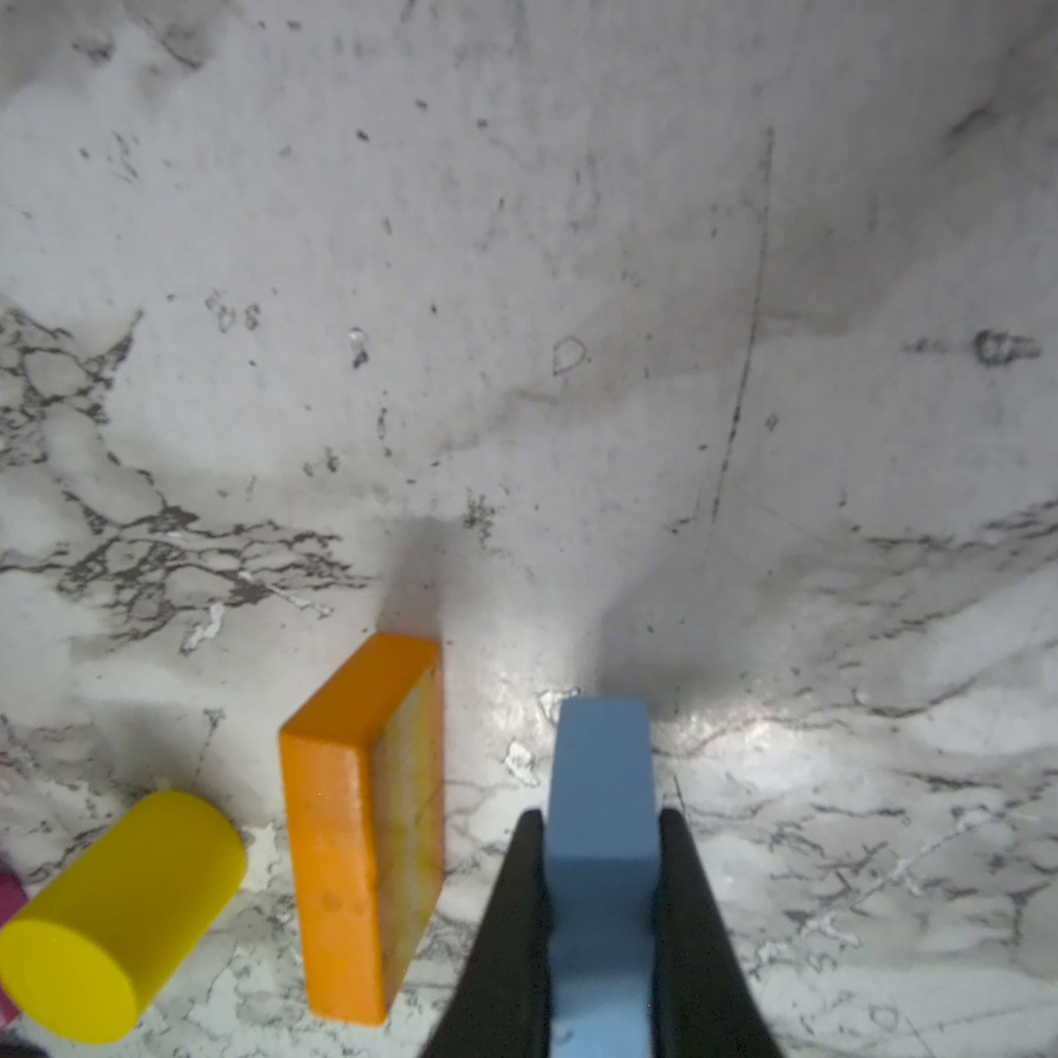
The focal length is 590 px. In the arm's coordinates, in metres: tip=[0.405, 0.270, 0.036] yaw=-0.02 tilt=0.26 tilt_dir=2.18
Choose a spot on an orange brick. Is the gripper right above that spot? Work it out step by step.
Orange brick: at (364, 825)
Going straight down, the gripper lands at: (602, 847)
Offset right in the picture ≈ -0.036 m
Offset up in the picture ≈ 0.005 m
Picture right, in the arm's axes = (cos(yaw), sin(yaw)) = (cos(-0.02), sin(-0.02)) = (1.000, -0.020)
Picture up, in the arm's axes = (-sin(yaw), cos(yaw)) = (0.020, 1.000)
Move = offset right × picture right + offset up × picture up = -0.036 × (1.000, -0.020) + 0.005 × (0.020, 1.000) = (-0.036, 0.006) m
Target = tip + move = (0.405, 0.270) + (-0.036, 0.006) = (0.369, 0.276) m
Distance to move = √((-0.036)² + 0.006²) = 0.036 m
Lined up (within 0.02 m)? 0.036 ≥ 0.02, so no
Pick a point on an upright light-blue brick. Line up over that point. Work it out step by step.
Upright light-blue brick: at (602, 770)
Going straight down, the gripper lands at: (602, 847)
Offset right in the picture ≈ 0.001 m
Offset up in the picture ≈ 0.017 m
Picture right, in the arm's axes = (cos(yaw), sin(yaw)) = (cos(-0.02), sin(-0.02)) = (1.000, -0.020)
Picture up, in the arm's axes = (-sin(yaw), cos(yaw)) = (0.020, 1.000)
Move = offset right × picture right + offset up × picture up = 0.001 × (1.000, -0.020) + 0.017 × (0.020, 1.000) = (0.001, 0.017) m
Target = tip + move = (0.405, 0.270) + (0.001, 0.017) = (0.406, 0.287) m
Distance to move = √(0.001² + 0.017²) = 0.017 m
Lined up to begin with (within 0.02 m)? 0.017 < 0.02, so yes
